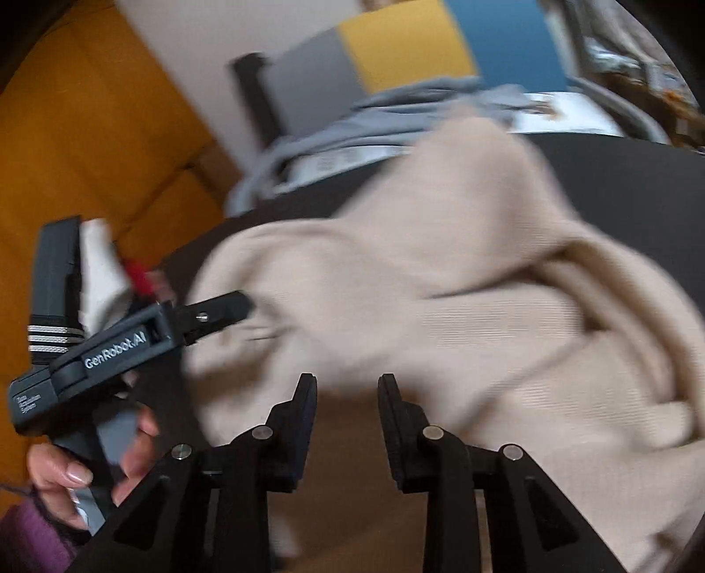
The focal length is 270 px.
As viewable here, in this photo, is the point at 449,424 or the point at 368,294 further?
the point at 368,294

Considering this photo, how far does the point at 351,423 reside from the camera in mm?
180

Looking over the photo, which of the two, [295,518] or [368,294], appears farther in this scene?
[368,294]

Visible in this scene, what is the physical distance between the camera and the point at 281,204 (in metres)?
0.470

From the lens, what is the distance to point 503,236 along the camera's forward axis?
0.165 m

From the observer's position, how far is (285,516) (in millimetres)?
154

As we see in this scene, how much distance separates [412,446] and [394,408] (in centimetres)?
1.9

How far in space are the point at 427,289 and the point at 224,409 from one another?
0.724 feet

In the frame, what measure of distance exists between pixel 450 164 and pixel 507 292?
0.113m

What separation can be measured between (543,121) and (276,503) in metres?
0.921

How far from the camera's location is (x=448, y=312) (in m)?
0.194

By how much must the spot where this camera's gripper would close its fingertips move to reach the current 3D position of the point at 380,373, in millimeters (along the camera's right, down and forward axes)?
(23, 12, 64)

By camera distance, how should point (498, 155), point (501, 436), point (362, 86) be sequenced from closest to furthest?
point (501, 436)
point (498, 155)
point (362, 86)

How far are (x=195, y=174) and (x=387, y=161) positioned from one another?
1044 millimetres

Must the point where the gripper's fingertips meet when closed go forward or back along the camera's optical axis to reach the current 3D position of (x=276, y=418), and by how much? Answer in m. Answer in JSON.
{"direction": "back", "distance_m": 0.042}

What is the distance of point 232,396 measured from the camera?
0.239 m

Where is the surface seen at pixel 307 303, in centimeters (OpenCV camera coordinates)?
(-3.4, -0.2, 23.6)

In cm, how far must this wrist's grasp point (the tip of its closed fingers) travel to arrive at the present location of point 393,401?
3.8

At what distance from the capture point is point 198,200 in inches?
40.71

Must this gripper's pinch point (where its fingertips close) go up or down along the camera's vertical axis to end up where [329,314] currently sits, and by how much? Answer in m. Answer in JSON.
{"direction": "up", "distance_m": 0.029}

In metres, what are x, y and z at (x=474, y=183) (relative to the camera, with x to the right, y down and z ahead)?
(0.099, -0.095, 0.177)

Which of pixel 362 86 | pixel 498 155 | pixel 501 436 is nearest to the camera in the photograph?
pixel 501 436

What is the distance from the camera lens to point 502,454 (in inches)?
2.48

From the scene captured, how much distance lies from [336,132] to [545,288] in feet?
2.680

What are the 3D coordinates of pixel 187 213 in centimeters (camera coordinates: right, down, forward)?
(-69.3, -40.3, 99.3)

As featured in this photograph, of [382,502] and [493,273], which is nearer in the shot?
[382,502]

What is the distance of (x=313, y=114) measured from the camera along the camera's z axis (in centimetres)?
84.0
